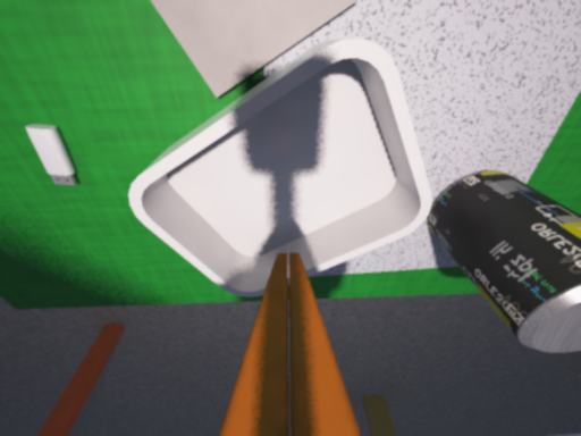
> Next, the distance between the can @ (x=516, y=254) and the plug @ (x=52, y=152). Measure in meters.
They're about 0.303 meters apart.
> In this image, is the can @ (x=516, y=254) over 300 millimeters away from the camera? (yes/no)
No
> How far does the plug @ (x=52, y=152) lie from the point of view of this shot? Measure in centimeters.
About 16.7 centimeters from the camera.
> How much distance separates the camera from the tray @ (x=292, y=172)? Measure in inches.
Looks like 7.3 inches.
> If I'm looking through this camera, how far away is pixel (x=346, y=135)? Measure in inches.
Close to 6.8 inches.
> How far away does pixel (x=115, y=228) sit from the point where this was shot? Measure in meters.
It's 0.218 meters away.
